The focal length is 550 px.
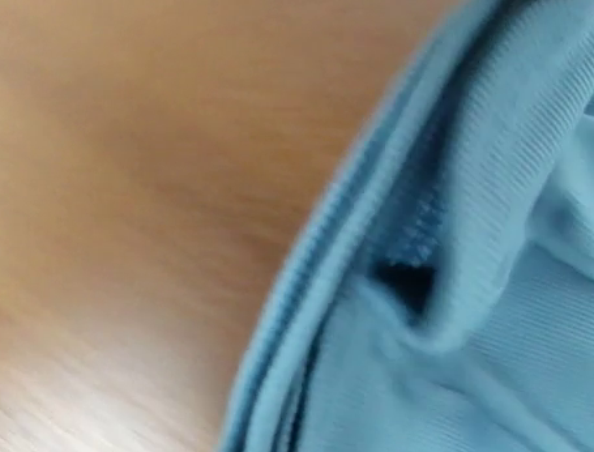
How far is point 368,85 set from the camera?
0.16 meters

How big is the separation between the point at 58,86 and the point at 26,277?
59 millimetres

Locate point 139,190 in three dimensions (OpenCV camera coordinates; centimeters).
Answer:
(-4.4, -1.1, 15.1)

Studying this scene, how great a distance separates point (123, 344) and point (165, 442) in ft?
0.10

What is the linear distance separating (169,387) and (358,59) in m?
0.11

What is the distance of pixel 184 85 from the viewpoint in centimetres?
15.6

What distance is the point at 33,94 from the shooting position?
0.15 metres

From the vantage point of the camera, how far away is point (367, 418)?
0.444 ft

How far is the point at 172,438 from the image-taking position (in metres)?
0.14

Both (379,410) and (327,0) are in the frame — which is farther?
(327,0)

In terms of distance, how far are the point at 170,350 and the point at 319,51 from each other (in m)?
0.10

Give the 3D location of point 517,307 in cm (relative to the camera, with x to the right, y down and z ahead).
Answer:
(6.3, 2.1, 14.6)

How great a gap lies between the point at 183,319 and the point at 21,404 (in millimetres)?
56

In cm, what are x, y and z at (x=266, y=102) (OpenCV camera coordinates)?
(-0.8, -3.6, 15.7)

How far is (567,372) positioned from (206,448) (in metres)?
0.11

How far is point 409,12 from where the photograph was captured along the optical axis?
164mm

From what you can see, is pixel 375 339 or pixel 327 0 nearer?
pixel 375 339

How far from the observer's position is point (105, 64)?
15.5 cm

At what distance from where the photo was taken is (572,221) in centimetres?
14.6

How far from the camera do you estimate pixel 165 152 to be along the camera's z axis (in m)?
0.15
